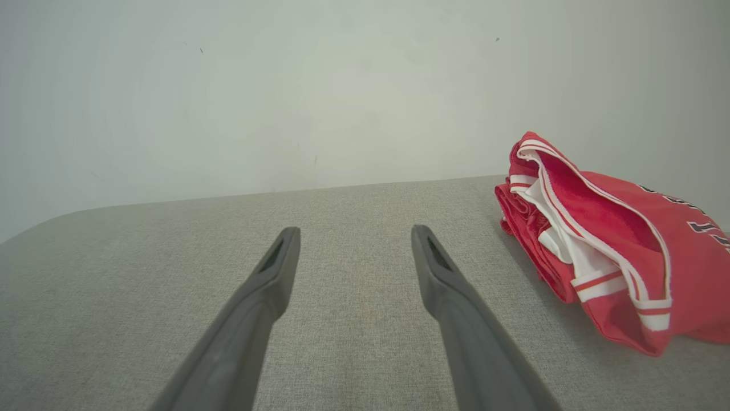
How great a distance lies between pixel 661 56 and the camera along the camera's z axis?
504 millimetres

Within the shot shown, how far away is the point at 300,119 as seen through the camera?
0.600 metres

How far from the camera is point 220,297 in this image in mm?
266

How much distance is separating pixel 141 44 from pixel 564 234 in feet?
2.553

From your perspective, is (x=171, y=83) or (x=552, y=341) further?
(x=171, y=83)

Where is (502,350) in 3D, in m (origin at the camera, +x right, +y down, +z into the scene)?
(0.032, 0.029, 0.065)

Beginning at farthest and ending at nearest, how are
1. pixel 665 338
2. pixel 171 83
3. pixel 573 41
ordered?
1. pixel 171 83
2. pixel 573 41
3. pixel 665 338

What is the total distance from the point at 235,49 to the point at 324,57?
0.175 m

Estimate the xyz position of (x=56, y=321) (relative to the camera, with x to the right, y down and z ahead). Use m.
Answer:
(-0.303, 0.092, 0.260)

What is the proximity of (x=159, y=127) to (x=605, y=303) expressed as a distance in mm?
805

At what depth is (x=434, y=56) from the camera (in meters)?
0.531

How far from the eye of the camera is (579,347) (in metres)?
0.194

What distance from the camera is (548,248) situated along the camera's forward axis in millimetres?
223

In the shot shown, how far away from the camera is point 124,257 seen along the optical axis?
1.103 feet

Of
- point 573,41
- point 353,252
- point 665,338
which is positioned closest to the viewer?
point 665,338

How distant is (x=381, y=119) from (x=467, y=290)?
567 millimetres

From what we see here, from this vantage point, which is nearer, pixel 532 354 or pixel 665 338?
pixel 665 338

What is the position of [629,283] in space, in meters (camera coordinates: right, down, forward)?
(0.153, 0.033, 0.157)

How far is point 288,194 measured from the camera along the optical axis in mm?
466

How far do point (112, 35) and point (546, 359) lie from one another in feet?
2.826

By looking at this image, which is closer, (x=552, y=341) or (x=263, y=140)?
(x=552, y=341)

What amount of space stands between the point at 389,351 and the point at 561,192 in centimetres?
19.9

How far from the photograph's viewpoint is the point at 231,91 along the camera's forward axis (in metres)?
0.577
